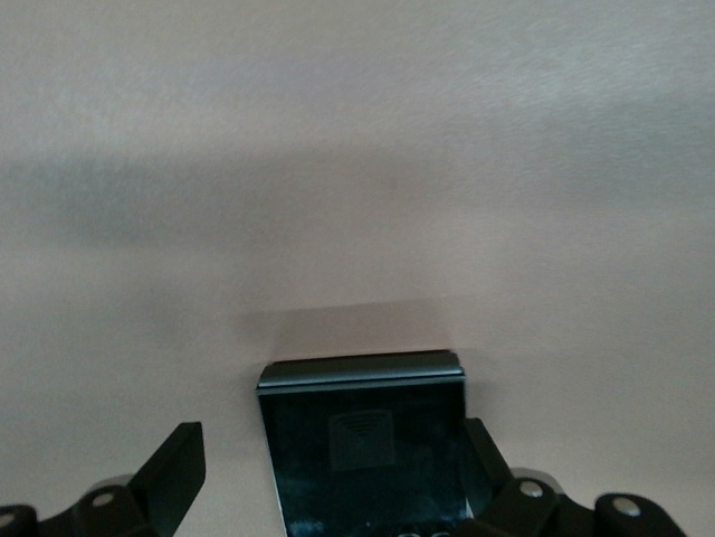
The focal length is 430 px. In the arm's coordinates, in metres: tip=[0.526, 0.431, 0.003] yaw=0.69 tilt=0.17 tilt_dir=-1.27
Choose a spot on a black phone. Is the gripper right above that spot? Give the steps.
Black phone: pixel (363, 449)
Spot straight below the gripper: (331, 427)
Error right in the image ≈ 0.012 m
Error up in the image ≈ 0.000 m
Image right, in the arm's axes = (cos(yaw), sin(yaw)) = (cos(0.69), sin(0.69)) = (0.771, 0.637)
Image up, in the arm's axes = (-sin(yaw), cos(yaw)) = (-0.637, 0.771)
Move = error right * image right + error up * image up = 0.012 * (0.771, 0.637) + 0.000 * (-0.637, 0.771) = (0.009, 0.008) m
Goal = tip + move = (0.526, 0.431) + (0.009, 0.008) = (0.535, 0.439) m
Length of the move = sqrt(0.009^2 + 0.008^2) = 0.012 m
Lined up (within 0.02 m)? 0.012 < 0.02, so yes
